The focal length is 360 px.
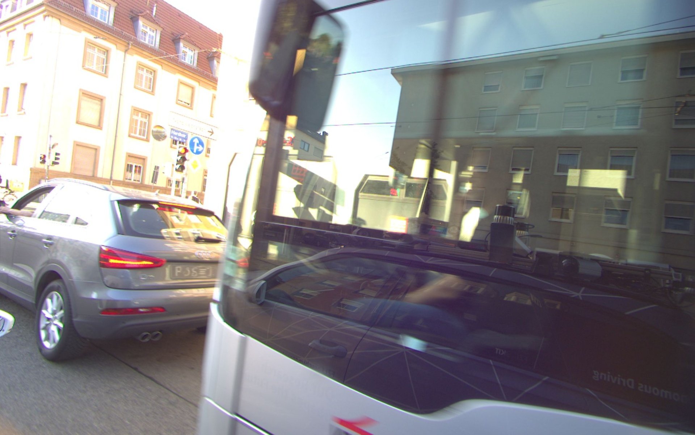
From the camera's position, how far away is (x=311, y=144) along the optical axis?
1463mm

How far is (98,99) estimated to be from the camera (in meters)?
25.0

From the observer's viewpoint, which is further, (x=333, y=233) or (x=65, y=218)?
(x=65, y=218)

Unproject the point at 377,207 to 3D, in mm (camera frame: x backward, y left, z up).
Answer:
(-1422, -112, 76)

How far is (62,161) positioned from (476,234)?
29.7 metres

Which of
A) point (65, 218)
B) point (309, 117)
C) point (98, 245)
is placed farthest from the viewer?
point (65, 218)

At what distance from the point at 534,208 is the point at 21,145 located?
31.5 meters

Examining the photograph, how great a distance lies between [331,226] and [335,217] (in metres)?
0.04

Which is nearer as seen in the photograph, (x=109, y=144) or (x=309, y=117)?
(x=309, y=117)

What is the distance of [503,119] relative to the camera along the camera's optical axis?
3.44 ft

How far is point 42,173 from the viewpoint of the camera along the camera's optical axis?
22605 mm

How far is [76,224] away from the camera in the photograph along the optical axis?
3271mm

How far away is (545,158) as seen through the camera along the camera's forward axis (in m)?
1.06

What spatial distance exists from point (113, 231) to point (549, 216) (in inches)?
130

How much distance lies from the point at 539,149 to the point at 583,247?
304mm

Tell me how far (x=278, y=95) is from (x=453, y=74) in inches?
25.7

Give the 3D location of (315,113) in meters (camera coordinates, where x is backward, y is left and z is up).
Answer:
(-1.40, 0.13, 0.43)

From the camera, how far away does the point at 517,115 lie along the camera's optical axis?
1.05 metres

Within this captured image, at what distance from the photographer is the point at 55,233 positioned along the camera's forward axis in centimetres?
328

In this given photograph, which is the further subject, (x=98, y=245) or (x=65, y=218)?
(x=65, y=218)

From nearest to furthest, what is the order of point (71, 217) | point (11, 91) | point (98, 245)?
point (98, 245) → point (71, 217) → point (11, 91)

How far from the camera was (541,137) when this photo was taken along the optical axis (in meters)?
1.03

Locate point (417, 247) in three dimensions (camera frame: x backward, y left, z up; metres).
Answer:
(-2.20, -0.42, -0.12)
